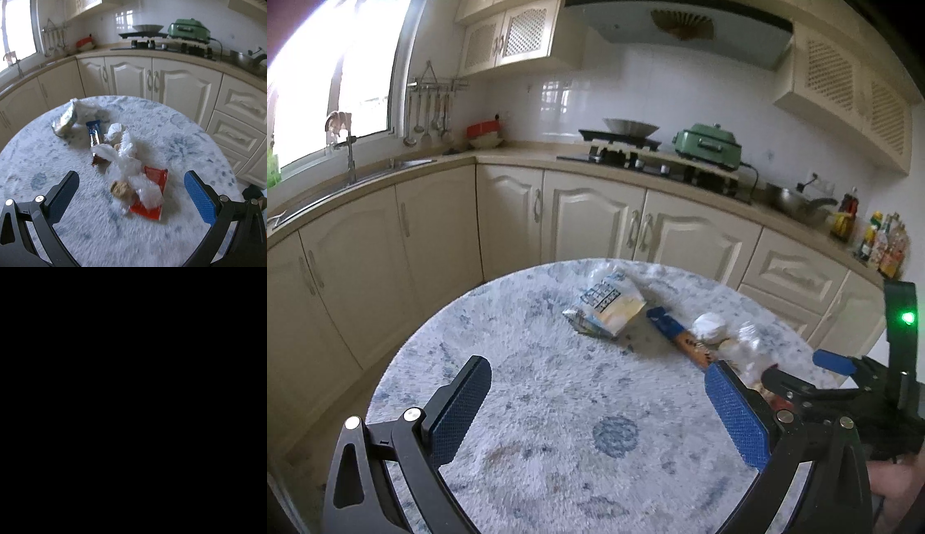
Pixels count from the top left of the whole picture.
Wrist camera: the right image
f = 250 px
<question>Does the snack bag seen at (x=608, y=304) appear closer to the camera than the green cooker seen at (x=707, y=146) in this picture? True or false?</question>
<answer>true</answer>
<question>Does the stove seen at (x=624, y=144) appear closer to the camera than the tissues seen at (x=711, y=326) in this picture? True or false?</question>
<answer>false</answer>
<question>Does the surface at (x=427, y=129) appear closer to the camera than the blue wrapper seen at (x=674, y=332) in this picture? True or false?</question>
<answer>false</answer>
